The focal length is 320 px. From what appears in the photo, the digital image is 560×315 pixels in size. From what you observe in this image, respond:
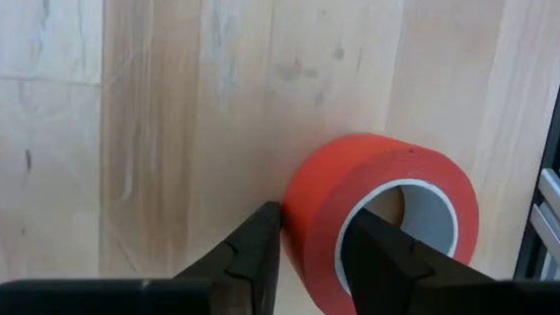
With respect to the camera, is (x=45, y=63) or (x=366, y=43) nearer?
(x=45, y=63)

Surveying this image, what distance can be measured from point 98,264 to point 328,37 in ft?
0.317

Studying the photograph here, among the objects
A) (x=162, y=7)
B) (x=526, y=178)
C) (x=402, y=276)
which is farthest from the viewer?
(x=526, y=178)

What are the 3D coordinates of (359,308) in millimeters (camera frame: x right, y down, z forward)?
(21, 40, 86)

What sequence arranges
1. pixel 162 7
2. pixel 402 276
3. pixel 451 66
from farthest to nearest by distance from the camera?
pixel 451 66
pixel 162 7
pixel 402 276

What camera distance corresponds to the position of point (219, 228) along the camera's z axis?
10.1cm

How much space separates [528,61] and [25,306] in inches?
6.52

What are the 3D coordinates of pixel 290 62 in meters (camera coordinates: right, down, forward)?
(0.003, -0.029, 0.097)

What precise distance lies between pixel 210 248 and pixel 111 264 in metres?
0.029

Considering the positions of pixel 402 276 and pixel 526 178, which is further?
pixel 526 178

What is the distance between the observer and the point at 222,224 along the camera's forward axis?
10.1 cm

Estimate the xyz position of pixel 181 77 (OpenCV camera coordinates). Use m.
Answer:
(-0.028, -0.022, 0.088)

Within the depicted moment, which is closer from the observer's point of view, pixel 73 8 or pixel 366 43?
pixel 73 8

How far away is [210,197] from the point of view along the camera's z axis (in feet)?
0.322

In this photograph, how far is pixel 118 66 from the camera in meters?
0.083

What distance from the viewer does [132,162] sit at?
3.50 inches

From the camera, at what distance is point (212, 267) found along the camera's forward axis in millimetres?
62

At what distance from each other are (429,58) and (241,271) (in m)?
0.096

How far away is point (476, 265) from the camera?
140 mm

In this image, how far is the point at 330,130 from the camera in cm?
10.6

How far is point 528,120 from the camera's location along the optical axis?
133 millimetres

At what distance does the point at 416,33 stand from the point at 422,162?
4.7 centimetres

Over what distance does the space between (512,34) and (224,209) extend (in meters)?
0.124
